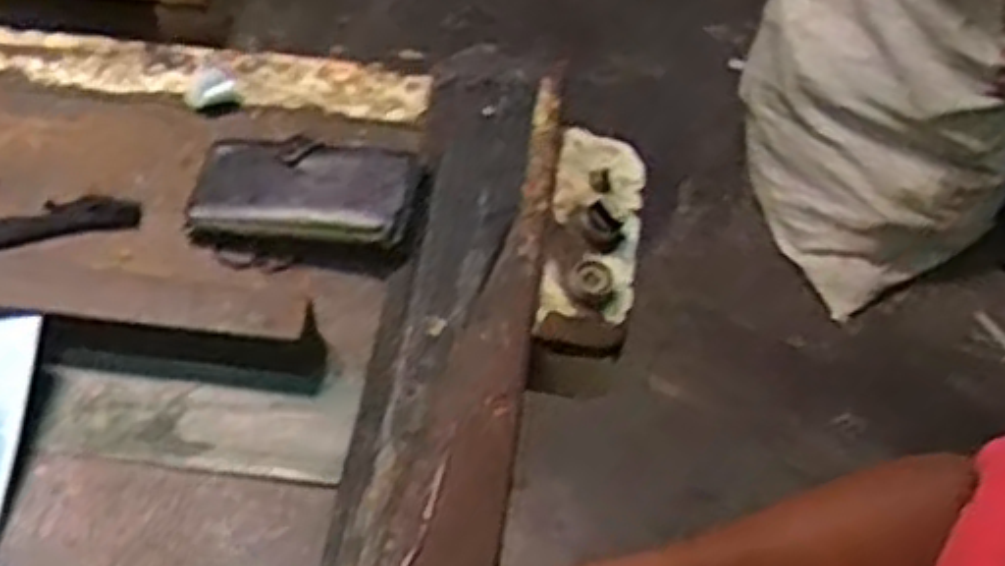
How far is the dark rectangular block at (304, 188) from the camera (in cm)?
79.4
